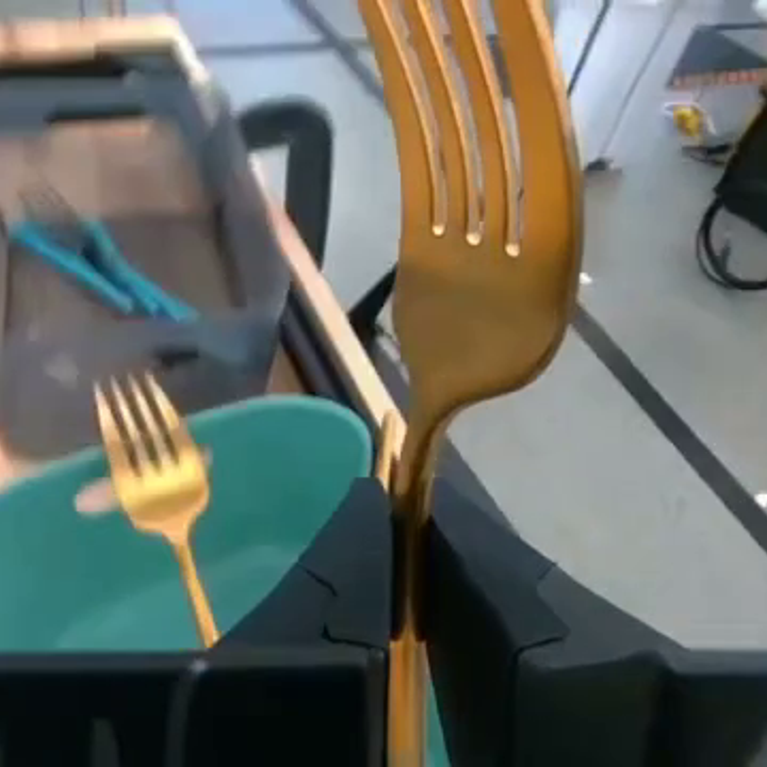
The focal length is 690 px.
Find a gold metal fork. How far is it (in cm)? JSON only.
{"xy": [158, 467], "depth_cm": 21.8}
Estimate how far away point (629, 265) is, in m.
1.84
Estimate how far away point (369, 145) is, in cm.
213.7
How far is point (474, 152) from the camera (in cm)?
8.4
